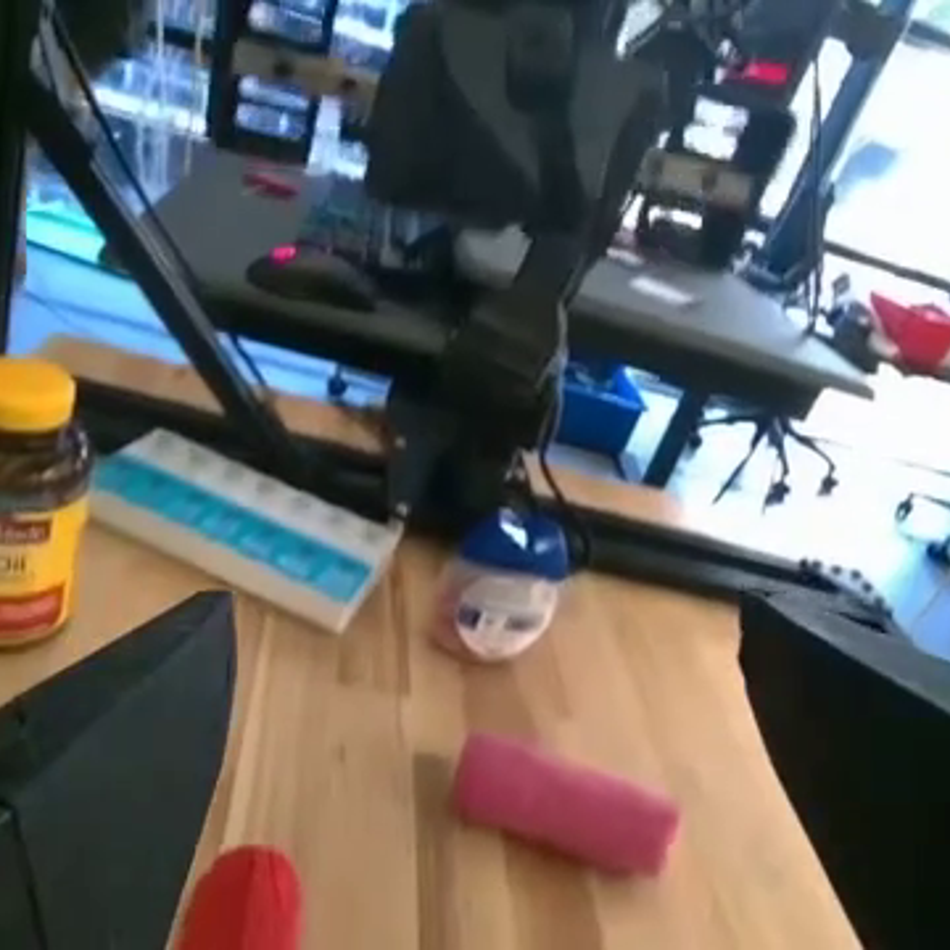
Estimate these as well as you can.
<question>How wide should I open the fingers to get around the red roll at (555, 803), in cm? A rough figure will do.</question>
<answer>Around 4 centimetres.</answer>
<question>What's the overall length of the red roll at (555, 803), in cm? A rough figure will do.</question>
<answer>Around 11 centimetres.</answer>
